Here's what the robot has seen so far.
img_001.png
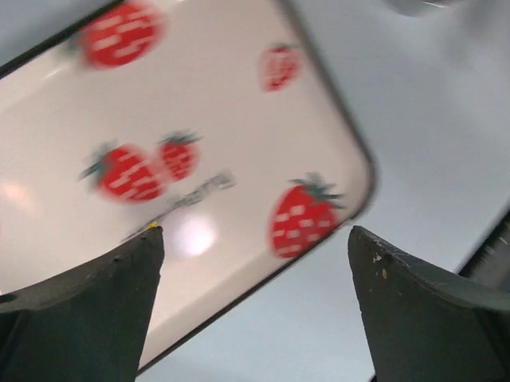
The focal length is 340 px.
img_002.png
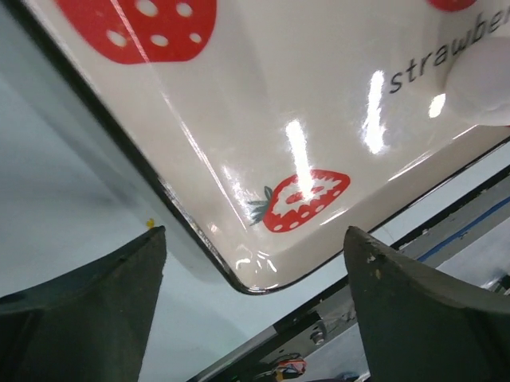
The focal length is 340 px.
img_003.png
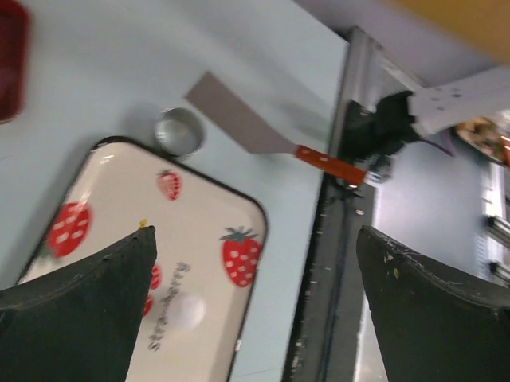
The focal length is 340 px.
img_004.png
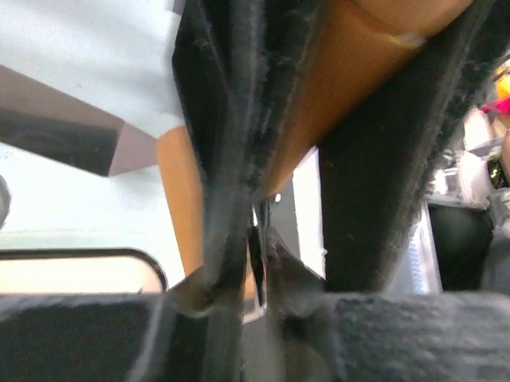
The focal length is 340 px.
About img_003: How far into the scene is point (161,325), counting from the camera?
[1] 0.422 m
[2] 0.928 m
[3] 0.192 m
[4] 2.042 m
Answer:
1
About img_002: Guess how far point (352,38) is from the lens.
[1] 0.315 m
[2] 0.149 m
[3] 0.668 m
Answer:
2
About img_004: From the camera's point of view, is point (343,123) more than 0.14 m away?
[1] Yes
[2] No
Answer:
2
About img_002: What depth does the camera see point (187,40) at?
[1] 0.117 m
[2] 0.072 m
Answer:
1
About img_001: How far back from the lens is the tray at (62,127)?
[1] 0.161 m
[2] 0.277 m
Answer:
2
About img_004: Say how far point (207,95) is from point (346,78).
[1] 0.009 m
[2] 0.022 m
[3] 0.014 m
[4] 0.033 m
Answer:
4
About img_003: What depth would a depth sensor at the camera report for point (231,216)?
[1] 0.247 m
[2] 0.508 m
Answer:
2
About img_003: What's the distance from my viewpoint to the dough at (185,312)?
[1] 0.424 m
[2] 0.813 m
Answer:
1
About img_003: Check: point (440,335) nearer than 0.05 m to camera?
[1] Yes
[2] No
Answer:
2
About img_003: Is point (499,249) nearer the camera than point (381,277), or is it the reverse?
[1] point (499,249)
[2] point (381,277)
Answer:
2
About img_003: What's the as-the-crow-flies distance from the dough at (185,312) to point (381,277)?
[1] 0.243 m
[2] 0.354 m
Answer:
2
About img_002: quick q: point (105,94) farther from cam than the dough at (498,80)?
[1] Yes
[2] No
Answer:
2
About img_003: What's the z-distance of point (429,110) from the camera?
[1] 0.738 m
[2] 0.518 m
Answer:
2
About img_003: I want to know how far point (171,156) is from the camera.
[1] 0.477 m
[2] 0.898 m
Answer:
1
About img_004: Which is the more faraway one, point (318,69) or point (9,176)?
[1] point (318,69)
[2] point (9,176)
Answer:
2
